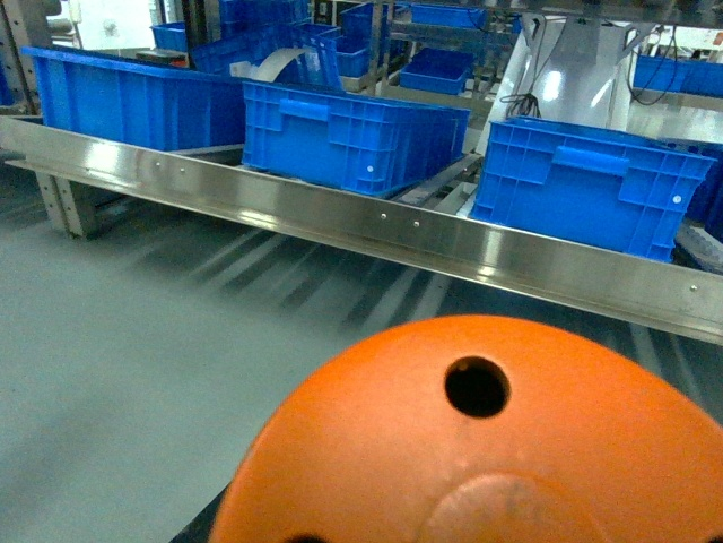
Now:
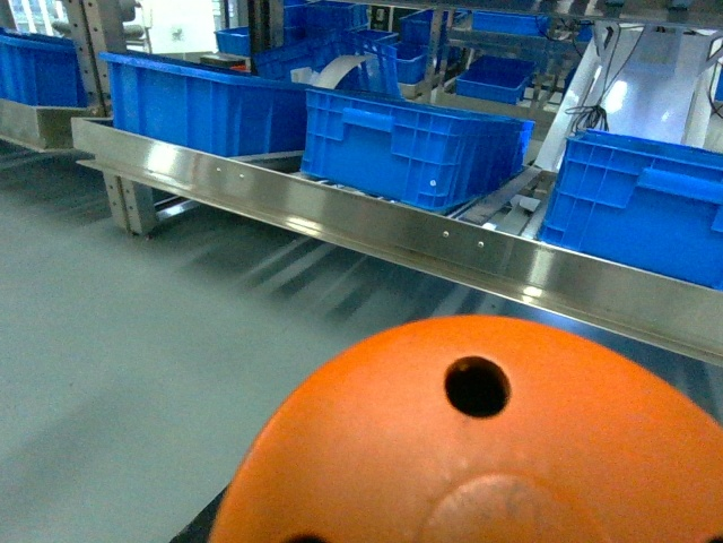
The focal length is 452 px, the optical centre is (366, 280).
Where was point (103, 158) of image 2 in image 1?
[34, 158]
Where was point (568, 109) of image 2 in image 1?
[503, 97]
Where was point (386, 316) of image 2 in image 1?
[337, 302]
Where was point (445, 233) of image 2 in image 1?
[383, 215]
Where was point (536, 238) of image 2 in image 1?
[469, 216]
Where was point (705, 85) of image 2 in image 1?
[624, 73]
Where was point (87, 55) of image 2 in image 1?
[9, 50]
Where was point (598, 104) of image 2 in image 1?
[529, 92]
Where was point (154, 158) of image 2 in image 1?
[90, 156]
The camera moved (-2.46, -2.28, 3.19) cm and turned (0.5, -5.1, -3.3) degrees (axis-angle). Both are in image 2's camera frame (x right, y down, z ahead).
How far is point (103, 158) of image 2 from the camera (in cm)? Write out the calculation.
Same point in image 1: (34, 158)
Lens distortion: small
Corrected for the turn = (34, 158) rotated by (-0.5, 5.1, 3.3) degrees = (100, 152)
Shift in y = 152 - 158 = -6 px, too small to triangulate
Depth ≈ 102.7 cm
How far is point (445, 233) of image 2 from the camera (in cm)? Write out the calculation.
Same point in image 1: (383, 215)
Lens distortion: small
Corrected for the turn = (383, 215) rotated by (-0.5, 5.1, 3.3) degrees = (427, 221)
Shift in x = 427 - 445 = -18 px
Pixels from centre = 427 - 366 = 61 px
Depth = (focal length · move right - pixels from centre · move ahead) / shift = (452 · (-2.46) - 61 · 3.19) / (-18) = (-1111.92 - 194.59) / (-18) = -1306.51 / (-18) = 72.6 cm
